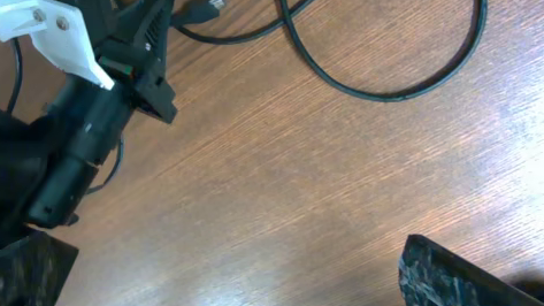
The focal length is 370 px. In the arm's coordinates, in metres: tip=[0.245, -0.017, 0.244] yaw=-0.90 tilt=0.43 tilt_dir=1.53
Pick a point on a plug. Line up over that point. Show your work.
Plug: pixel (201, 9)
Going straight down, the gripper lands at: (322, 122)
Offset right in the picture ≈ -0.108 m
Offset up in the picture ≈ 0.100 m
Picture right, in the arm's axes = (cos(yaw), sin(yaw)) = (cos(-0.90), sin(-0.90)) = (0.622, -0.783)
Picture up, in the arm's axes = (-sin(yaw), cos(yaw)) = (0.783, 0.622)
Move = offset right × picture right + offset up × picture up = -0.108 × (0.622, -0.783) + 0.100 × (0.783, 0.622) = (0.011, 0.147) m
Goal = tip + move = (0.245, -0.017) + (0.011, 0.147) = (0.256, 0.130) m
Distance to move = √(0.011² + 0.147²) = 0.147 m
Lined up to begin with (within 0.02 m)? 0.147 ≥ 0.02, so no
